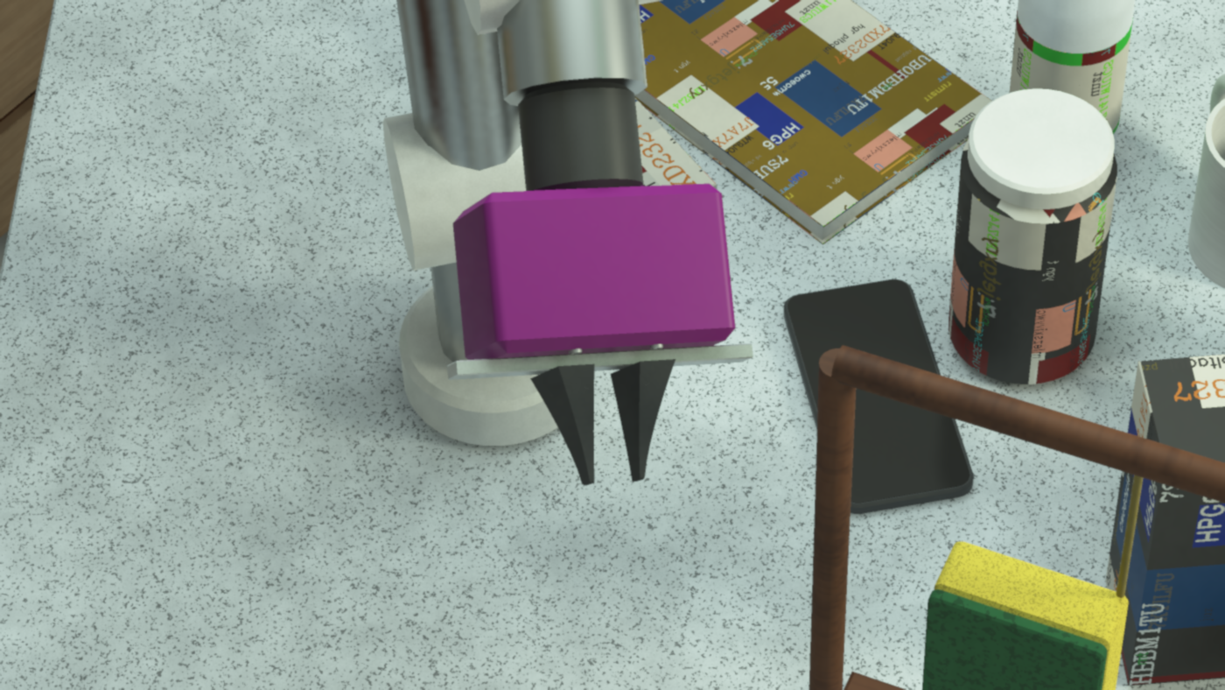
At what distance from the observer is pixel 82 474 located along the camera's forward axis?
165.9 cm

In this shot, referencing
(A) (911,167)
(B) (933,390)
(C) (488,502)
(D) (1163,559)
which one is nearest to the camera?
(B) (933,390)

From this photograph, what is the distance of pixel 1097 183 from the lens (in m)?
1.575

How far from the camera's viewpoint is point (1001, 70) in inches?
71.84

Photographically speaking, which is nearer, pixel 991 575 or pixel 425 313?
pixel 991 575

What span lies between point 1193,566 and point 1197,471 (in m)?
0.287

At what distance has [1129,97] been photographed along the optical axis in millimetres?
1808

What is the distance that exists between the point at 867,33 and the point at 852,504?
327 millimetres

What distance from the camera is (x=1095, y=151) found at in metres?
1.578

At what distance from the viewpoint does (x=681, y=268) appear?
1.289m

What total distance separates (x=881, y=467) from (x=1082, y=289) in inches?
5.30

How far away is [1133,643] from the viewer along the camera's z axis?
5.027ft

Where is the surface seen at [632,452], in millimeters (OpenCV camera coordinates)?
(8, 43, 1300)

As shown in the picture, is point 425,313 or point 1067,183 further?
point 425,313

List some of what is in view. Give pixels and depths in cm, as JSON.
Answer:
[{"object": "phone", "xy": [885, 428], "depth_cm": 165.2}, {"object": "jar", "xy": [1032, 235], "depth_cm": 158.3}]

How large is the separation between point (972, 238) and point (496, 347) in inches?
16.28

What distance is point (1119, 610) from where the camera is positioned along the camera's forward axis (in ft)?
4.209

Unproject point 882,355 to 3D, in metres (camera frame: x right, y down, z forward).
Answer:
(0.140, 0.005, 1.683)
